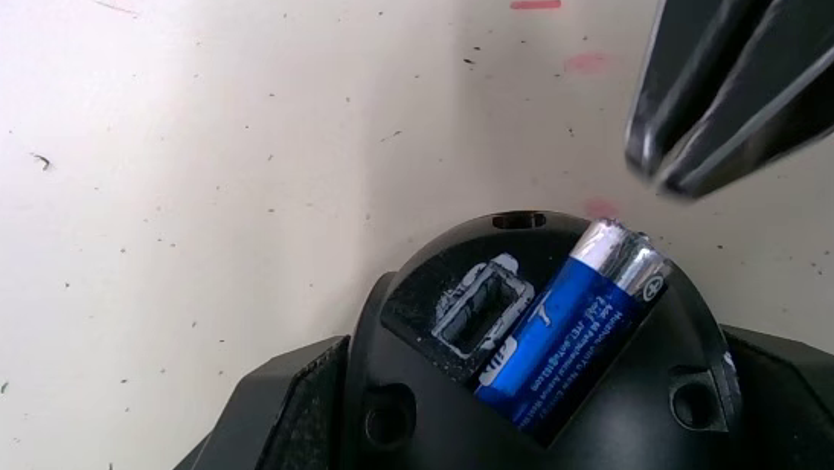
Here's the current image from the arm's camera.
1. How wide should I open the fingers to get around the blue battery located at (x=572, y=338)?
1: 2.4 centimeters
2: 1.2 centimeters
2
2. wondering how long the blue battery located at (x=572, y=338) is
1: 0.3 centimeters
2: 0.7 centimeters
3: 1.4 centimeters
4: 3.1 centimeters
4
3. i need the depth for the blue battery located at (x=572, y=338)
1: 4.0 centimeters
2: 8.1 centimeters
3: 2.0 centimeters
2
